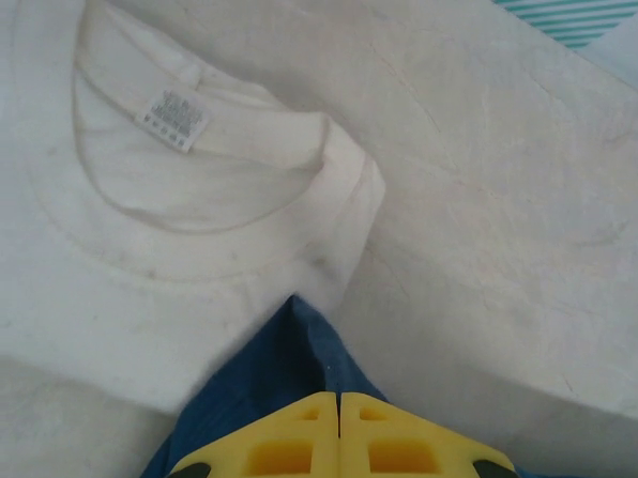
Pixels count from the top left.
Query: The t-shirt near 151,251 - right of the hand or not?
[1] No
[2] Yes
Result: [1]
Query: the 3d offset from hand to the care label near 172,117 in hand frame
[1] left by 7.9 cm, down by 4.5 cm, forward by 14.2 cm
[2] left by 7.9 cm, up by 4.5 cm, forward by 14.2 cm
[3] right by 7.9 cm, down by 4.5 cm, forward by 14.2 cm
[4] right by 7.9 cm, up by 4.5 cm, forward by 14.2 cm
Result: [2]
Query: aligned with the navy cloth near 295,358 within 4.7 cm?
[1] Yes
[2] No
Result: [2]
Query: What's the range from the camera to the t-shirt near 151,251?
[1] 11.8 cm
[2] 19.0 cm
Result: [2]
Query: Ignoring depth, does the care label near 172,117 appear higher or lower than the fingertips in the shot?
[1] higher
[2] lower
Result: [1]
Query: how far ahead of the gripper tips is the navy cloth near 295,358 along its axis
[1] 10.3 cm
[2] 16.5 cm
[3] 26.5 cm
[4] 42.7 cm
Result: [1]
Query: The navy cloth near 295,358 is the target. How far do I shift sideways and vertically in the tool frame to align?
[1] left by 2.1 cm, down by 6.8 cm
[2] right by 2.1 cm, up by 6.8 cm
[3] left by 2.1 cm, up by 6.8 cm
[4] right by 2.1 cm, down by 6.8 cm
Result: [1]
